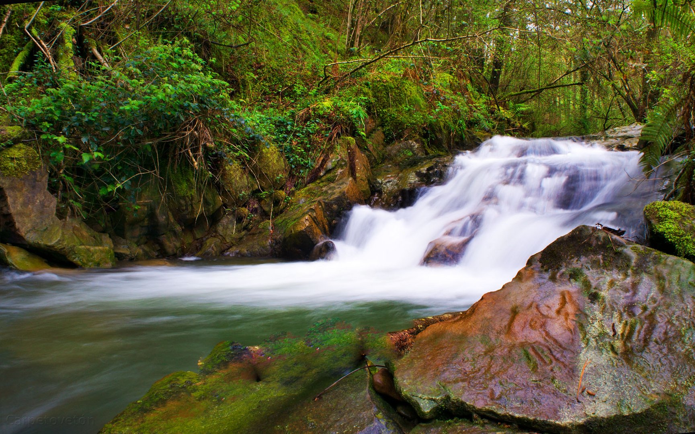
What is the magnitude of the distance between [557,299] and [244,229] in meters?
5.80

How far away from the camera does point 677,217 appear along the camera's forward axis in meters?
3.33

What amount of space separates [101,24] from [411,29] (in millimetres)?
8424

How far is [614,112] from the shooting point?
13523 millimetres

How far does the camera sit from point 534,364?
2.10m

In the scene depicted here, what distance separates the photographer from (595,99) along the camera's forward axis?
1327 cm

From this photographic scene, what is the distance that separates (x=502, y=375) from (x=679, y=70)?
24.9 feet

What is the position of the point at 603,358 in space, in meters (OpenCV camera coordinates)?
(1.42, 0.79, 2.11)

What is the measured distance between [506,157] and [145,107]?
781 centimetres

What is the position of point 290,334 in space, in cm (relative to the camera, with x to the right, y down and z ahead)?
(-49, 102, 330)

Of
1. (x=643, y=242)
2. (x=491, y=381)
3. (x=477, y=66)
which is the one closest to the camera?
(x=491, y=381)

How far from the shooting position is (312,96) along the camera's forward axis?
8695 millimetres

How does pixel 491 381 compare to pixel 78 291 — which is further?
pixel 78 291

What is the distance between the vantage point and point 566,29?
10773 millimetres

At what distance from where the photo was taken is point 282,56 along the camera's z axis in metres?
9.87

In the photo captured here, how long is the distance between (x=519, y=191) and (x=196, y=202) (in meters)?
5.89

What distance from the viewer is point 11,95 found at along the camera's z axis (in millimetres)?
5340

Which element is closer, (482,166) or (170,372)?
(170,372)

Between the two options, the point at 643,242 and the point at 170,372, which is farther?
the point at 643,242

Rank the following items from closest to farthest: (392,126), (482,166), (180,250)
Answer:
(180,250), (482,166), (392,126)

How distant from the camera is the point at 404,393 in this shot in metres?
2.01

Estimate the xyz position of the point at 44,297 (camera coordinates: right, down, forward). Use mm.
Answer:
(-3436, 919, 4301)

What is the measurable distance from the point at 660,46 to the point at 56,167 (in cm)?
1201
